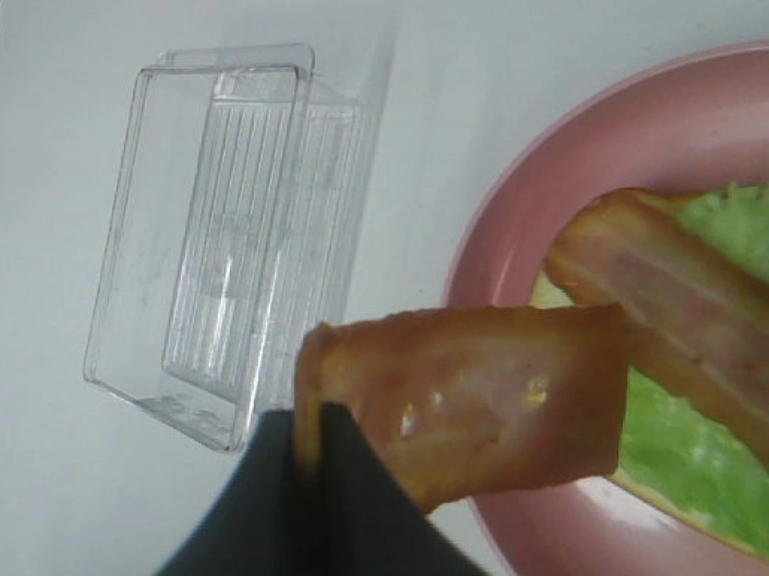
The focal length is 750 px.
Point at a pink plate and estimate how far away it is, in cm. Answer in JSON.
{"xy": [608, 563], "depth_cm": 25.8}
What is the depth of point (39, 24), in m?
0.613
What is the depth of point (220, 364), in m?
0.418
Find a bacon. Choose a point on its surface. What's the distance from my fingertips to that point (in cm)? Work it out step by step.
Where the fingertips would meet: pixel (293, 462), depth ≈ 12.0 cm
Bacon: pixel (698, 311), depth ≈ 23.1 cm
Forward = object depth - fingertip depth = 23.1 - 12.0 = 11.1 cm
Right of the fingertips ≈ 12.4 cm
Down from the fingertips ≈ -1.8 cm
Total distance = √(forward² + right² + down²) = √(11.1² + 12.4² + (-1.8)²) = 16.7 cm
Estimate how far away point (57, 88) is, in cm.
58.3
